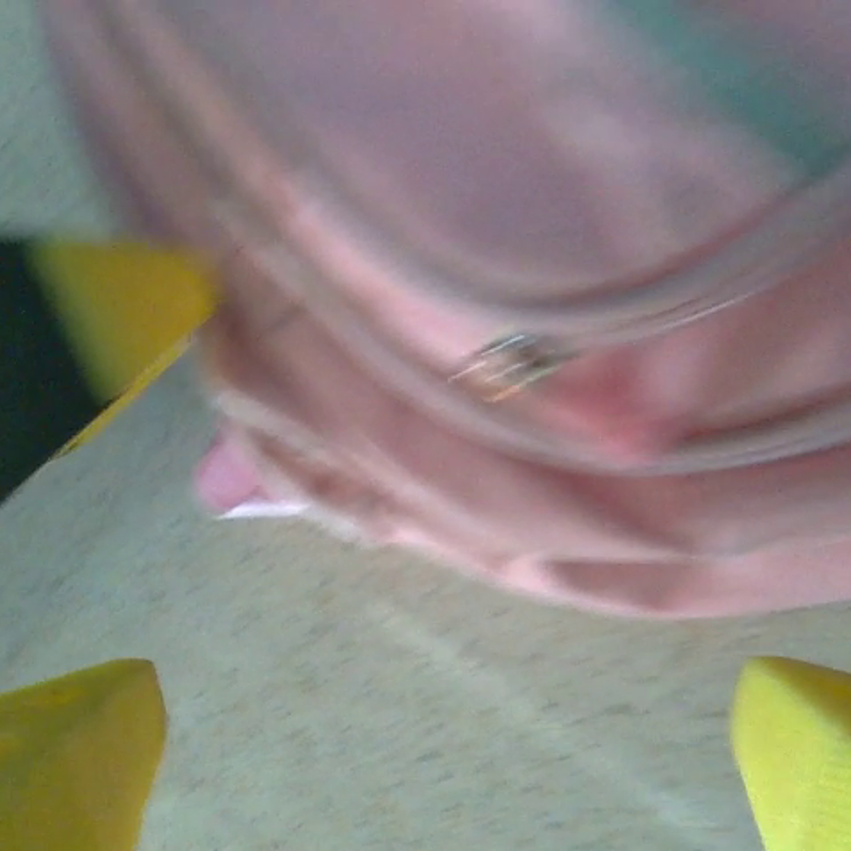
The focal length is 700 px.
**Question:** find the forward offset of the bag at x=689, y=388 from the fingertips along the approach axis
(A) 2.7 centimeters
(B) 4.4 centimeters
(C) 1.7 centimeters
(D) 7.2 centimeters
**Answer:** B

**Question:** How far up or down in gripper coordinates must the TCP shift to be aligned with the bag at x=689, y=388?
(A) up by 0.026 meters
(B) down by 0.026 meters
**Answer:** A

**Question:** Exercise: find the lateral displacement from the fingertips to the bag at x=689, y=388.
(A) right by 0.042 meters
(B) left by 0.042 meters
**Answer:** A

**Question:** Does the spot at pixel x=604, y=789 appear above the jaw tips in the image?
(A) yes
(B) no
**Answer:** B

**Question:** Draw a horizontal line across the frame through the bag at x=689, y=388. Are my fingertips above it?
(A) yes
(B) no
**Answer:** B

